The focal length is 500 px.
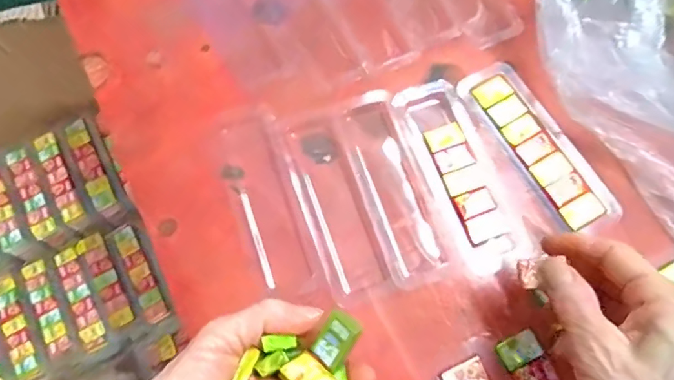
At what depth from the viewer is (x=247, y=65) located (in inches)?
14.79

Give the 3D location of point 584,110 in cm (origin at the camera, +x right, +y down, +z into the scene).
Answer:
(16.9, -5.4, 34.1)

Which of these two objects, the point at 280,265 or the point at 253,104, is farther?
the point at 253,104

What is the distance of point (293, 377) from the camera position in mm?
236

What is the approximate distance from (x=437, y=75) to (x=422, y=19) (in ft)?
0.178

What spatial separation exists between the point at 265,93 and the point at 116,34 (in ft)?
0.418

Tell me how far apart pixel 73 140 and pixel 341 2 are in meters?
0.398

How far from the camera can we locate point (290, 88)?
36.6 cm

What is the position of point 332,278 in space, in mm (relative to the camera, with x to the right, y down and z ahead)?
(-3, 56, 316)

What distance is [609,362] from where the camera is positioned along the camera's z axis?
0.219m

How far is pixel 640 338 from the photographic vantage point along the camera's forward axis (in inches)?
8.77

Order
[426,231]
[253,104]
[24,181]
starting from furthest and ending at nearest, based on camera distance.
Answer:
[24,181], [253,104], [426,231]

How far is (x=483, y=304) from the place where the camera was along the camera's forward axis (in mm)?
314

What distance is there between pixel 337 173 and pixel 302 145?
3.2 centimetres

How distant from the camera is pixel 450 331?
0.307m

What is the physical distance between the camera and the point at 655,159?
0.349 m

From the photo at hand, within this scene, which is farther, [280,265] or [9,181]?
[9,181]

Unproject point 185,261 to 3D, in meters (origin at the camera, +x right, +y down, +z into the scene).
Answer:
(-0.097, 0.046, 0.321)

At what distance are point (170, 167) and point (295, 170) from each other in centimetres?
8.8

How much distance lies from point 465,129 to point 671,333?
0.178 meters

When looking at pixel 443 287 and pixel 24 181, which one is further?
pixel 24 181

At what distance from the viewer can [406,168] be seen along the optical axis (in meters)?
0.343

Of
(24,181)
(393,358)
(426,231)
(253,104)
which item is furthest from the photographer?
(24,181)
